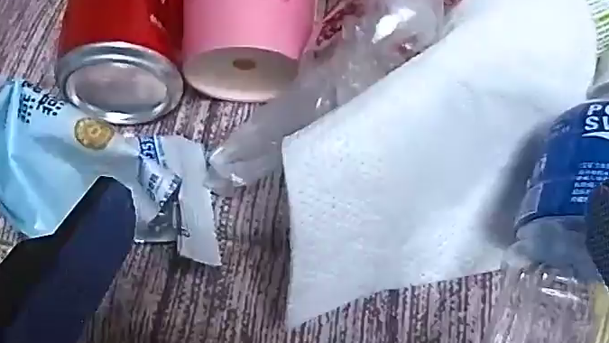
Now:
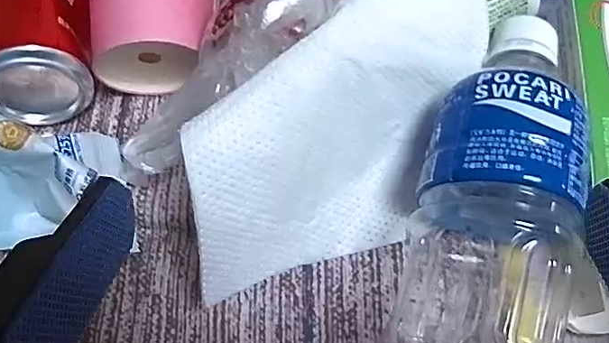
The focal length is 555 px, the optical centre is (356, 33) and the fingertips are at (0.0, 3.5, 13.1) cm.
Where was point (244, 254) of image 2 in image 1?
[335, 275]
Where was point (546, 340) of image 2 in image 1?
out of view
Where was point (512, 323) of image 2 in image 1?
out of view
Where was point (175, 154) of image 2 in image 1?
[268, 167]
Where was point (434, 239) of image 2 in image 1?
[532, 273]
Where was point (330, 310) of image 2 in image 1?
[413, 337]
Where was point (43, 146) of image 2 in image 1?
[126, 148]
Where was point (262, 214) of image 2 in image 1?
[358, 236]
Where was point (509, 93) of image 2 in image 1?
out of view
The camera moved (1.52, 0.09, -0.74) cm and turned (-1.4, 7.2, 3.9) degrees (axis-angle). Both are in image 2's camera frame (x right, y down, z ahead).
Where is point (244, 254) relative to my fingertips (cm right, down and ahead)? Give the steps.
Same point in image 1: (335, 275)
Lens distortion: too large to triangulate
Depth by eye ≈ 17.5 cm
Right of the camera ≈ -3.8 cm
Down from the camera ≈ 7.5 cm
Offset = (right, down, depth) − fingertips = (-3.8, 7.5, 17.5) − (0.0, 3.5, 13.1) = (-3.8, 4.0, 4.4) cm
Between the fingers? no
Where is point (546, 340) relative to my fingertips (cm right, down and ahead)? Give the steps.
Same point in image 1: out of view, so can't triangulate
Depth by eye ≈ 15.0 cm
Right of the camera ≈ 6.0 cm
Down from the camera ≈ 9.8 cm
Offset = (right, down, depth) − fingertips = (6.0, 9.8, 15.0) − (0.0, 3.5, 13.1) = (6.0, 6.3, 1.9) cm
Between the fingers? no
